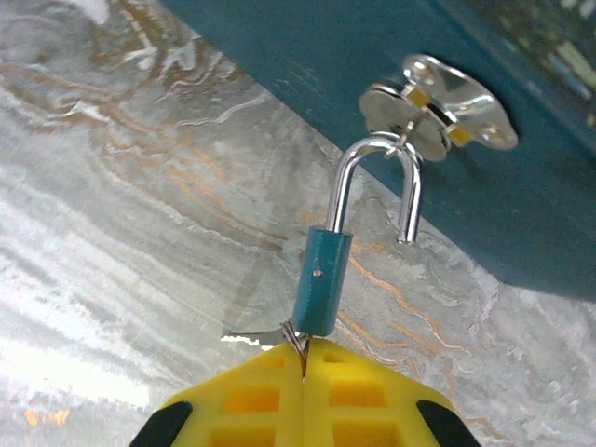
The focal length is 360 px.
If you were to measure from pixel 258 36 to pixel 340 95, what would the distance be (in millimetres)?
25

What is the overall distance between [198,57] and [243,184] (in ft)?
0.138

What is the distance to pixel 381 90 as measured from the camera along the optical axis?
69 mm

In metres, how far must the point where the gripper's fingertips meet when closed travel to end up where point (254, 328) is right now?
0.028

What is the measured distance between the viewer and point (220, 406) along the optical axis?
6.5 cm

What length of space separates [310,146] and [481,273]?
0.255 feet

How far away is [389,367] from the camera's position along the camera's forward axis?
12.6cm

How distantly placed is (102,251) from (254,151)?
0.181ft

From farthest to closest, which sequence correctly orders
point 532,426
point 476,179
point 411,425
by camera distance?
point 532,426
point 476,179
point 411,425

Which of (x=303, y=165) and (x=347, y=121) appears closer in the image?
(x=347, y=121)

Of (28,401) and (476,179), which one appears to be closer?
(476,179)

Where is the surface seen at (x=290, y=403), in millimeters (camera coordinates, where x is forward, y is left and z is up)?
(63, 2, -32)

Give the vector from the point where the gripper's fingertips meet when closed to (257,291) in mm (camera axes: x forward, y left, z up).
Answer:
(24, 14, 14)

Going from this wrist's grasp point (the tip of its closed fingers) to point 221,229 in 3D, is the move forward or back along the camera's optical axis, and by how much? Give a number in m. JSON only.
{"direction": "forward", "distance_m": 0.021}

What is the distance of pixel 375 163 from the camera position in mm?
114

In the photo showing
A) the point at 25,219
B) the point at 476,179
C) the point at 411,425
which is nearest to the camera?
the point at 411,425

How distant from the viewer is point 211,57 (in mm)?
114

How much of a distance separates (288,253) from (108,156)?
0.062 metres

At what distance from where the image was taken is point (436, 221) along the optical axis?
121 mm

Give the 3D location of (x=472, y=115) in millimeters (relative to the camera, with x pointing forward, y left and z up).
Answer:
(58, -28, 18)

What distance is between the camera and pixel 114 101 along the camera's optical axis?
0.108m

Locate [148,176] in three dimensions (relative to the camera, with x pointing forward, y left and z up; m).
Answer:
(0.110, 0.046, 0.014)

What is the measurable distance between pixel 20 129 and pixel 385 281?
0.399 feet

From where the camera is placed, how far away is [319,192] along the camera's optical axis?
12.1cm

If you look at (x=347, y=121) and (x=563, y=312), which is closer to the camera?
(x=347, y=121)

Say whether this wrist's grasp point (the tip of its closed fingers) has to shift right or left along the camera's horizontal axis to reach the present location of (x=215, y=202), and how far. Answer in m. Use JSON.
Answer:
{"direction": "left", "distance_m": 0.027}

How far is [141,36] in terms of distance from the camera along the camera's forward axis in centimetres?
11.0
